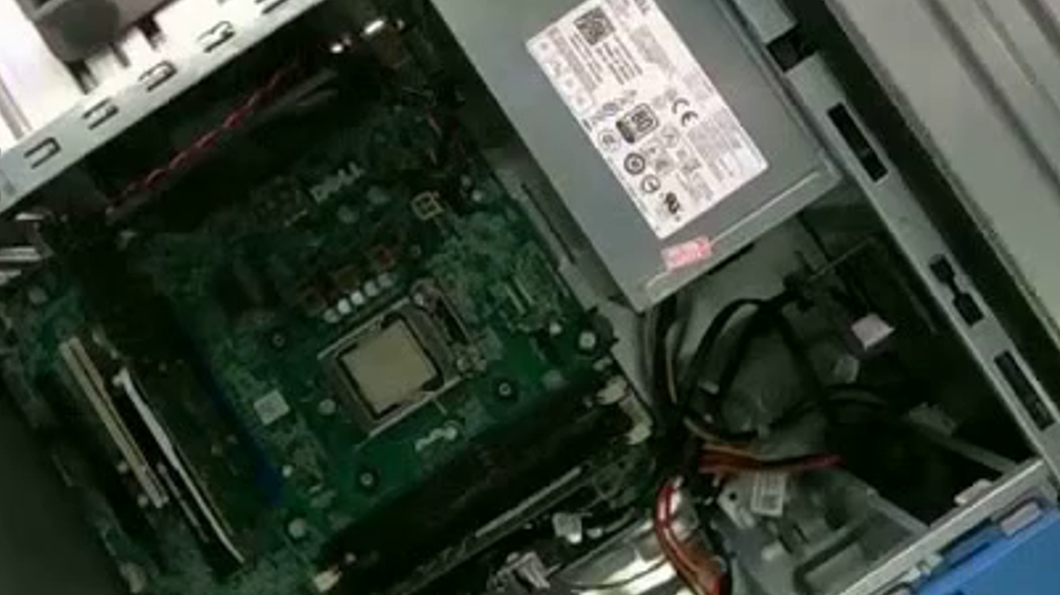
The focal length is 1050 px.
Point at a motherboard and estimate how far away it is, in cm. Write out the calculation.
Location: (273, 442)
Opposite edges: (95, 530), (538, 237)
Apparent size = sqrt((538 - 95)^2 + (530 - 237)^2) = 531 px
Physical size ≈ 24.8 cm
Distance from the camera = focal length * physical size / apparent size = 1050 * 24.8 / 531 = 49.0 cm
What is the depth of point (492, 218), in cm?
48.9
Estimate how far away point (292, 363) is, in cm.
48.9
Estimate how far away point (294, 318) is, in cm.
49.0
